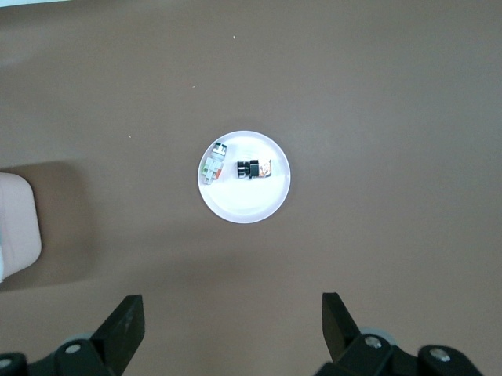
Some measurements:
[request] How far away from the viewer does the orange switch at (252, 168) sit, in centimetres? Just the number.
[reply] 59.8
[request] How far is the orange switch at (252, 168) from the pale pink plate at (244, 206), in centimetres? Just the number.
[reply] 8.2
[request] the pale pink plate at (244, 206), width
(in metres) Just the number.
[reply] 0.187
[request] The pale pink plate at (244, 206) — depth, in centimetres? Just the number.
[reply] 62.4
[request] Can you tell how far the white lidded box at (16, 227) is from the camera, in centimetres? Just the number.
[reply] 55.2
